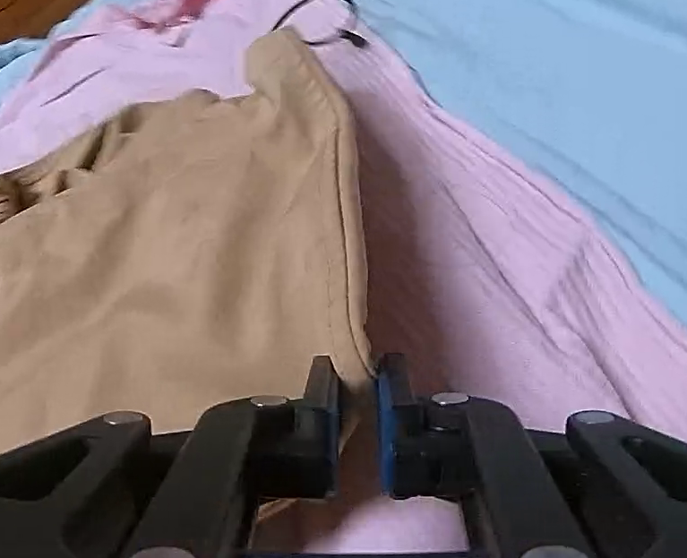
quick q: the tan garment at pixel (101, 255) under 0.14 m from the cam? (Y/N)
N
Quick check: how far is pixel (461, 194) from the tan garment at pixel (101, 255)?
0.146 m
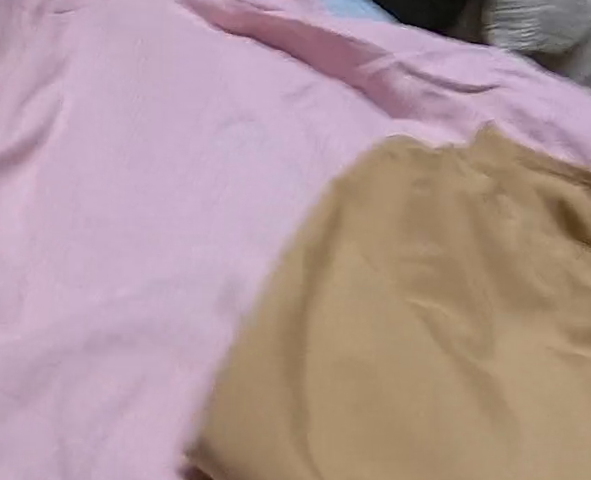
quick q: pixel (573, 200) under 0.5 m from the cam? (Y/N)
Y
Quick check: how far is pixel (573, 200) from pixel (561, 13)?
0.698 m
